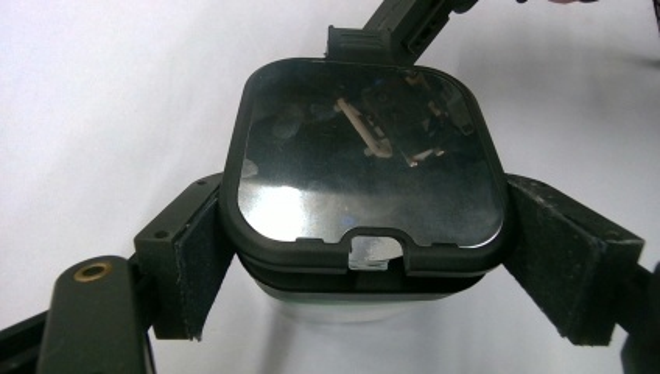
Please identify which of point x=84, y=22 and the lid at pixel x=366, y=164 is nearest the camera. Answer in a sentence.
Of point x=84, y=22 and the lid at pixel x=366, y=164, nearest the camera position is the lid at pixel x=366, y=164.
What's the camera's distance to point x=296, y=285? Give it in cm. Answer in a sentence.
The distance from the camera to point x=296, y=285 comes out to 8.1 centimeters.
Tell me the distance from the viewpoint to point x=69, y=17. Give it in cm. Answer in a sentence.
From where the picture was taken, point x=69, y=17 is about 23.6 centimeters away.
